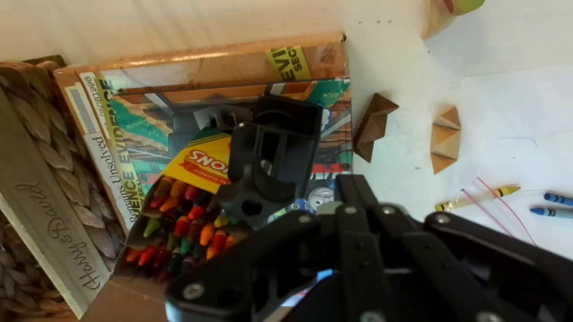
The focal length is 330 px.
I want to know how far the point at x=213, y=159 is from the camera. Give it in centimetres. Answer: Roughly 23.9 centimetres from the viewpoint.
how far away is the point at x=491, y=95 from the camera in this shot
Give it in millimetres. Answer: I'd say 302 millimetres.
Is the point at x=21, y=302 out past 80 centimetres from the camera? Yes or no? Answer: no
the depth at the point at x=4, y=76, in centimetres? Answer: About 26.2 centimetres.
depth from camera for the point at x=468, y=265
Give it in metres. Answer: Roughly 0.111 metres.
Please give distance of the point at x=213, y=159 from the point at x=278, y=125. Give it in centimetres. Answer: 5.4 centimetres
